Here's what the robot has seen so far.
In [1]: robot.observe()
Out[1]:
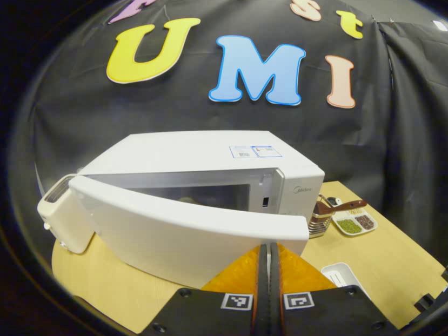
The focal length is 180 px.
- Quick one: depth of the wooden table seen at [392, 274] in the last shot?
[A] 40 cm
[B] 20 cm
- [B]
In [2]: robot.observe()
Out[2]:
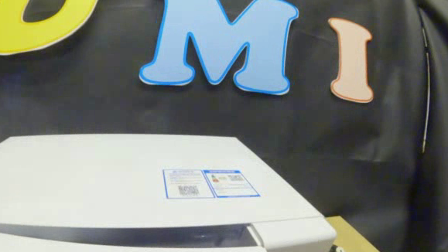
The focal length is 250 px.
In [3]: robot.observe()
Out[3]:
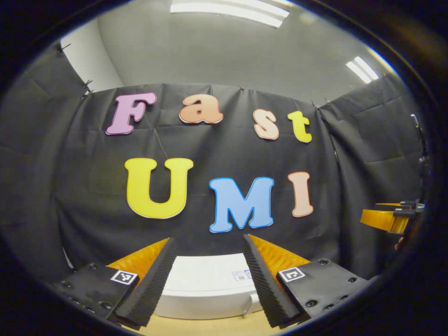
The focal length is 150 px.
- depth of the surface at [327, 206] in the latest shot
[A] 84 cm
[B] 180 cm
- [A]
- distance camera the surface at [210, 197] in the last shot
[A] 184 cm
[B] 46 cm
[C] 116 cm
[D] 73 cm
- [D]
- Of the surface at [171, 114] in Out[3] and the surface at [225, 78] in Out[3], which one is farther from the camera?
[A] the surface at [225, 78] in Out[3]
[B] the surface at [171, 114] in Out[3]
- [A]
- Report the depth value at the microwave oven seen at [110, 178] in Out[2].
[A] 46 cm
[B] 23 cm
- [B]
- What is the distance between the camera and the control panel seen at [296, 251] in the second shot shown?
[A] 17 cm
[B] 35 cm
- [A]
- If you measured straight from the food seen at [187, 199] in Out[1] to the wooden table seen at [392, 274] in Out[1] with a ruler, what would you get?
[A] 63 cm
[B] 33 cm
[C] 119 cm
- [A]
